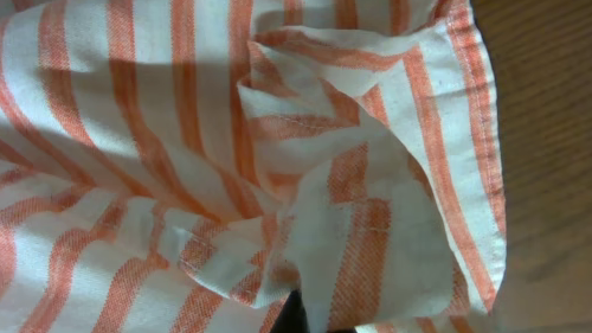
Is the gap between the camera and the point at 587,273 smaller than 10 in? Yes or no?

Yes.

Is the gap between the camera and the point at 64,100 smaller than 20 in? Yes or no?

Yes.

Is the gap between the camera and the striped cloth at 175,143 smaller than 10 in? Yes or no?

Yes.

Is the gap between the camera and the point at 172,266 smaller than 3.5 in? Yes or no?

No.

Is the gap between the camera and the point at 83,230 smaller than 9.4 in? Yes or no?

Yes.

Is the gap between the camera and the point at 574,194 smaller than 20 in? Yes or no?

Yes.

